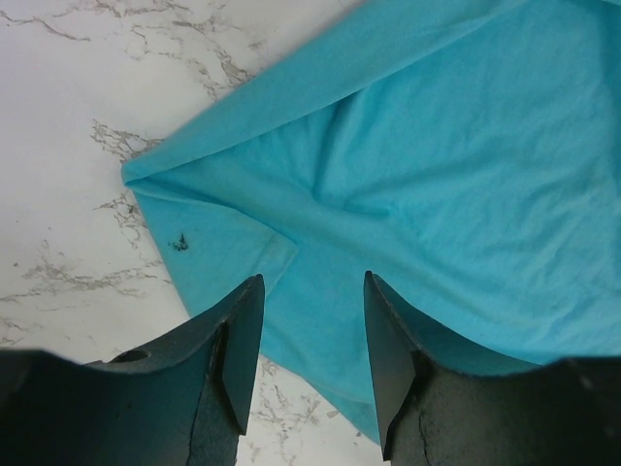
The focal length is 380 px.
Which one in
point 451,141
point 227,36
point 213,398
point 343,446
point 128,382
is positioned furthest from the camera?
point 343,446

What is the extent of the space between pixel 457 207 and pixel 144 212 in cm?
21.2

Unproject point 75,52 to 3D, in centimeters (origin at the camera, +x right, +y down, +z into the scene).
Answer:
(-14.1, -10.6, 22.0)

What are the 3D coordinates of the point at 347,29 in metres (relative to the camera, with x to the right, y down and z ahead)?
(0.018, -0.119, 0.219)

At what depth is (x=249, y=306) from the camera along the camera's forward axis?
11.5 cm

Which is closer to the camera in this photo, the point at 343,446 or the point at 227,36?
the point at 227,36

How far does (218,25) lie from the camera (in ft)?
0.731

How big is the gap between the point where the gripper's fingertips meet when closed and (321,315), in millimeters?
141

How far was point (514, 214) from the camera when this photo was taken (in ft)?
0.900

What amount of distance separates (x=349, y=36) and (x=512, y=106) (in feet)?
0.390

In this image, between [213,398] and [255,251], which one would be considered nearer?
[213,398]

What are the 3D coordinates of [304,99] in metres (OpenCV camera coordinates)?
(-0.007, -0.080, 0.224)

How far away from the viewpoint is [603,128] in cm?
26.0

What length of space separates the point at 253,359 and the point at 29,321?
0.235 meters

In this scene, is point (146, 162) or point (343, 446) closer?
point (146, 162)

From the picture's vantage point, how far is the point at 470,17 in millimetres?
219

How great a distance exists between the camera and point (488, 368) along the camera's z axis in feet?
0.202

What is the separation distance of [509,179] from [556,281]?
9.7 cm

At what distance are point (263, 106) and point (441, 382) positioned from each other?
7.93 inches

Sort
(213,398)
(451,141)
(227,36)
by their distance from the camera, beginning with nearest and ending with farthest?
1. (213,398)
2. (227,36)
3. (451,141)

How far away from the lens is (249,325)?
115 mm

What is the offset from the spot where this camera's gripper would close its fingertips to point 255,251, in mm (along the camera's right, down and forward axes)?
(-40, -7, 111)

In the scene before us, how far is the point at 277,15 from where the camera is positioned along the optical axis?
0.224 metres

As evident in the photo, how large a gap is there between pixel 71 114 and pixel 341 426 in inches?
12.09

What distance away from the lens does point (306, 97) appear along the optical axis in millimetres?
224

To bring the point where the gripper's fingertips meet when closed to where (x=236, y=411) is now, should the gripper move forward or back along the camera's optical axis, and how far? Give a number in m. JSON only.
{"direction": "back", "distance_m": 0.053}

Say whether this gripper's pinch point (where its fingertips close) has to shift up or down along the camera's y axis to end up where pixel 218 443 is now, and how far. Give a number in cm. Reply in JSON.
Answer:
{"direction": "down", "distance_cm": 2.6}
